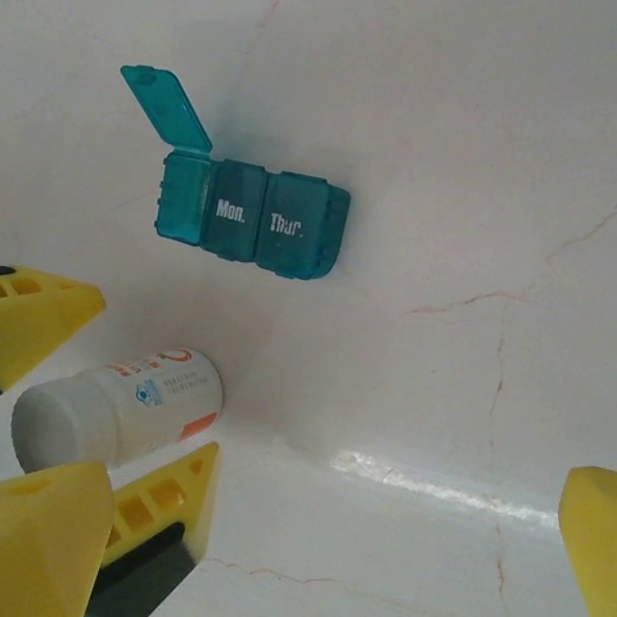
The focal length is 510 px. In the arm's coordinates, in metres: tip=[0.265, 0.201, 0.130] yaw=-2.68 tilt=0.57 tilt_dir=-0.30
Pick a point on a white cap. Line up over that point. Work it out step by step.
White cap: at (64, 423)
Where the gripper would land: (459, 373)
Offset right in the image ≈ -0.121 m
Offset up in the image ≈ -0.015 m
Image right, in the arm's axes = (cos(yaw), sin(yaw)) = (cos(-2.68), sin(-2.68)) = (-0.895, -0.445)
Image up, in the arm's axes = (-sin(yaw), cos(yaw)) = (0.445, -0.895)
Move = offset right × image right + offset up × image up = -0.121 × (-0.895, -0.445) + (-0.015) × (0.445, -0.895) = (0.102, 0.067) m
New position = tip + move = (0.265, 0.201) + (0.102, 0.067) = (0.367, 0.268) m
Length of the move = √(0.102² + 0.067²) = 0.122 m
Already lined up (within 0.02 m)? 0.122 ≥ 0.02, so no
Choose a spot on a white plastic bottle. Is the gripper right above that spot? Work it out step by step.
White plastic bottle: at (107, 414)
Where the gripper would land: (459, 373)
Offset right in the image ≈ -0.116 m
Offset up in the image ≈ -0.015 m
Image right, in the arm's axes = (cos(yaw), sin(yaw)) = (cos(-2.68), sin(-2.68)) = (-0.895, -0.445)
Image up, in the arm's axes = (-sin(yaw), cos(yaw)) = (0.445, -0.895)
Move = offset right × image right + offset up × image up = -0.116 × (-0.895, -0.445) + (-0.015) × (0.445, -0.895) = (0.097, 0.065) m
New position = tip + move = (0.265, 0.201) + (0.097, 0.065) = (0.362, 0.266) m
Length of the move = √(0.097² + 0.065²) = 0.117 m
Lined up (within 0.02 m)? 0.117 ≥ 0.02, so no
